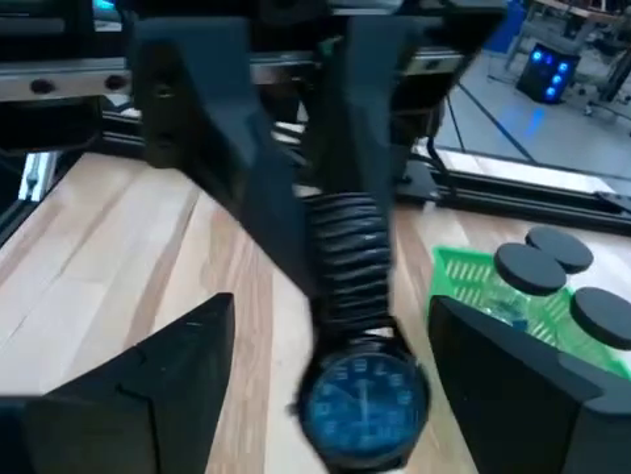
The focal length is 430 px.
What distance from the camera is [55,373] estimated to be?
26.6 cm

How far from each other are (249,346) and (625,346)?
0.239 metres

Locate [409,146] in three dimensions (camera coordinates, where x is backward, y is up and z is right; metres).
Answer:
(-0.510, 0.106, 0.110)

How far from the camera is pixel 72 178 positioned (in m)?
0.437

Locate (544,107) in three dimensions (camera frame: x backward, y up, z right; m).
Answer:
(-4.173, 1.233, 2.181)

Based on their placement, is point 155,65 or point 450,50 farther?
point 450,50

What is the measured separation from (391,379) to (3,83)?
0.132 meters

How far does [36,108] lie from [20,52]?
0.027 m

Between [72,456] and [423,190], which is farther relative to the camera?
[423,190]

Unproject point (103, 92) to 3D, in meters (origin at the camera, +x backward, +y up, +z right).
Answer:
(-0.128, 0.044, -0.065)

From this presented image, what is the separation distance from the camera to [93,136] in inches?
5.91

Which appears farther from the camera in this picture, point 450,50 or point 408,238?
point 408,238

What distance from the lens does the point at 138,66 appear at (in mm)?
110

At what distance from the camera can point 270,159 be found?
0.380 ft

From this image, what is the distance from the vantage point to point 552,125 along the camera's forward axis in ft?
12.395

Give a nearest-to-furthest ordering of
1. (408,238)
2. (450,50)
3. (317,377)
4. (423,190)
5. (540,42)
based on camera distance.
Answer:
(317,377) < (450,50) < (408,238) < (423,190) < (540,42)

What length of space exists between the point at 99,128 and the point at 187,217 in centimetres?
27.9

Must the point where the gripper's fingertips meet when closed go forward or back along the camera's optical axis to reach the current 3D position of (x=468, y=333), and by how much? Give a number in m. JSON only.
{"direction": "back", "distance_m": 0.023}

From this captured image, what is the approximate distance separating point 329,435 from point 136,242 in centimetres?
32.2

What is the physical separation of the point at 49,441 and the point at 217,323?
5.0cm

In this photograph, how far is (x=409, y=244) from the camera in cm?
46.7

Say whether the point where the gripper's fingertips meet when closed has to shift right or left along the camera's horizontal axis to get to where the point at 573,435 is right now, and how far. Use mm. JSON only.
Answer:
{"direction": "right", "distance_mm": 31}

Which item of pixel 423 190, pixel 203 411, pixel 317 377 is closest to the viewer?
pixel 203 411

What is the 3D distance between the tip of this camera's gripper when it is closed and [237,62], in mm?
71

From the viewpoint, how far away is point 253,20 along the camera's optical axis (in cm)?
13.3

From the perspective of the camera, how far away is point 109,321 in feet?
1.005

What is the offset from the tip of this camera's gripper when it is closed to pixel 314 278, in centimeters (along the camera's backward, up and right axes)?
(-0.2, 0.8, -0.5)
